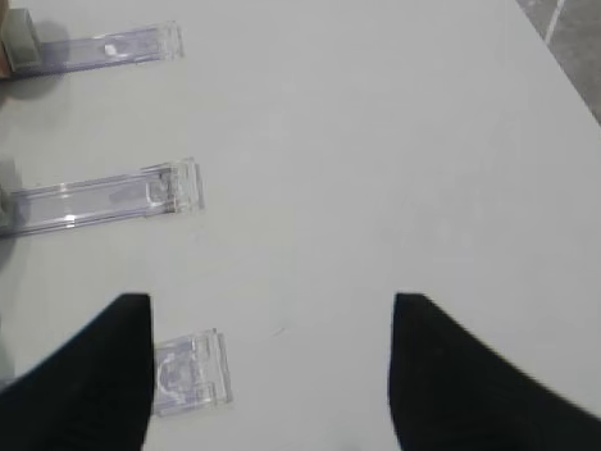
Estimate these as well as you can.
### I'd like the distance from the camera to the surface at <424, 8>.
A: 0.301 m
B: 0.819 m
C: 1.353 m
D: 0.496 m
D

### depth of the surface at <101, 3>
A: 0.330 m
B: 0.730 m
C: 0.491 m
C

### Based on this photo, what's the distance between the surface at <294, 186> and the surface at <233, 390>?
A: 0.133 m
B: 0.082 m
A

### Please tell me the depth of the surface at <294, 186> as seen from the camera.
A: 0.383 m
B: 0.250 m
A

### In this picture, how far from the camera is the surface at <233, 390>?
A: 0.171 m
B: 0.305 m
B

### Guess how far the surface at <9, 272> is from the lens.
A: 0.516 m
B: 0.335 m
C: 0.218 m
B

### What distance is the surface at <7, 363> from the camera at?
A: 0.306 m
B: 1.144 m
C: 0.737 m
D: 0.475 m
A

